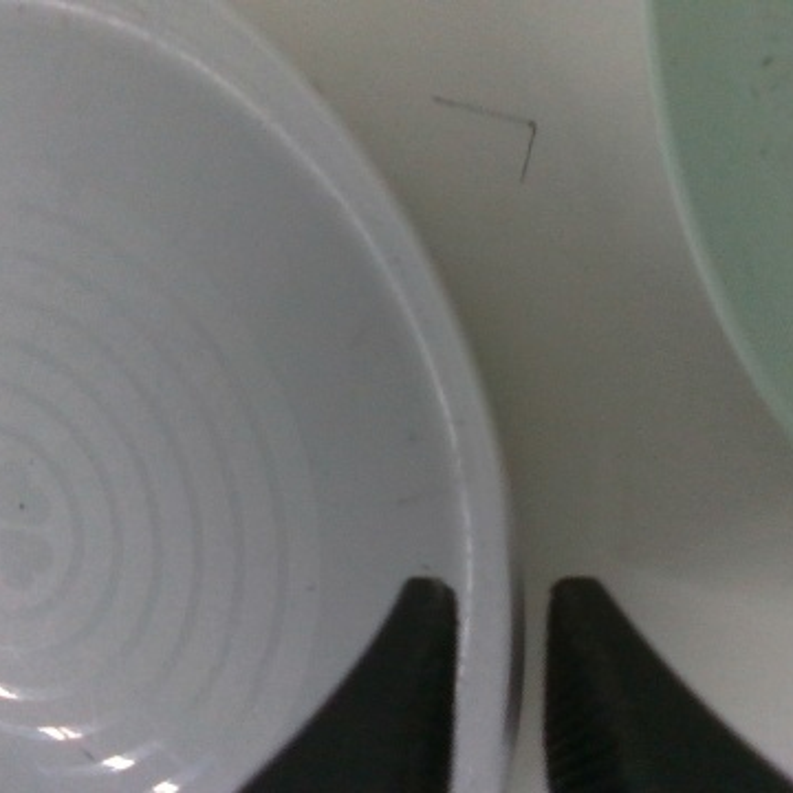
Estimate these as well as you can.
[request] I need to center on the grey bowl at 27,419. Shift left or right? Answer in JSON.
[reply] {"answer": "left"}
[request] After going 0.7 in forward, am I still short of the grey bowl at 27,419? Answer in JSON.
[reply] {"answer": true}
